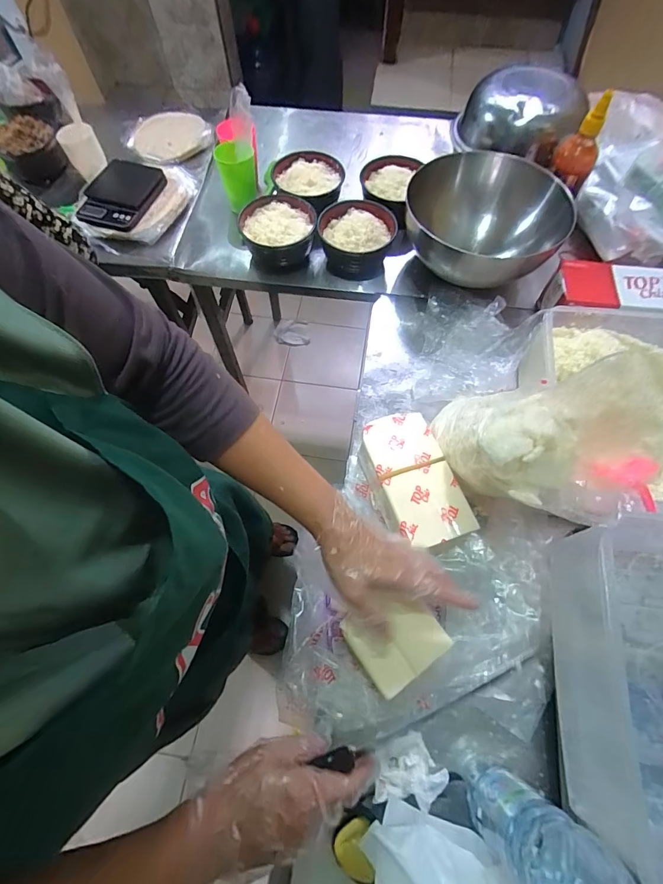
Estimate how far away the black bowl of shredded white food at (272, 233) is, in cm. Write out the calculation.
Endpoints: (275, 192), (275, 273)
Real size ≈ 15.4 cm
Size in the image = 273 - 192 = 81 px
Focal length ≈ 400 px
Depth = focal length × real size / size in the image = 400 × 15.4 / 81 = 76.0 cm
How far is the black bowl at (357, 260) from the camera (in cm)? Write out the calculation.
Endpoints: (357, 200), (357, 281)
Real size ≈ 15.6 cm
Size in the image = 281 - 200 = 81 px
Depth = focal length × real size / size in the image = 400 × 15.6 / 81 = 77.0 cm
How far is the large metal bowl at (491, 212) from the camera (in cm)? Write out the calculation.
Endpoints: (405, 220), (576, 220)
Real size ≈ 30.1 cm
Size in the image = 576 - 405 = 171 px
Depth = focal length × real size / size in the image = 400 × 30.1 / 171 = 70.4 cm
